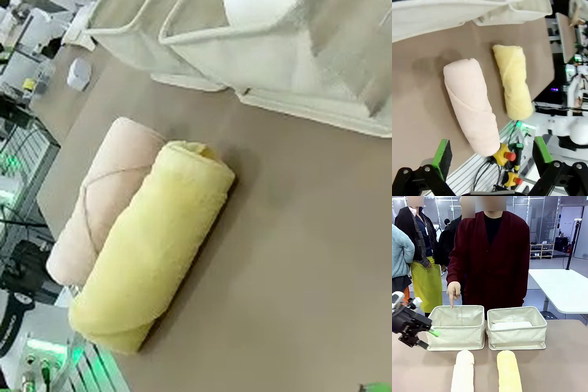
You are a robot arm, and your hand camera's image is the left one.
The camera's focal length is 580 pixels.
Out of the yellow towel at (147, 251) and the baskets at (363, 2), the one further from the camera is the yellow towel.
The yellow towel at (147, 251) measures 8.7 cm across.
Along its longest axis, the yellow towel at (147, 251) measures 22.7 cm.
